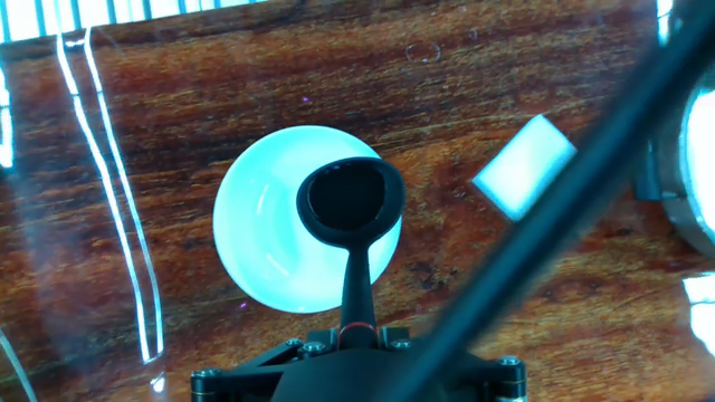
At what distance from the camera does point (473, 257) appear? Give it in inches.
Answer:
~23.0 inches
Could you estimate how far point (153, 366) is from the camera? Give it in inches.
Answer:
~22.1 inches
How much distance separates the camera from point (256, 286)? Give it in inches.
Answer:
~19.6 inches
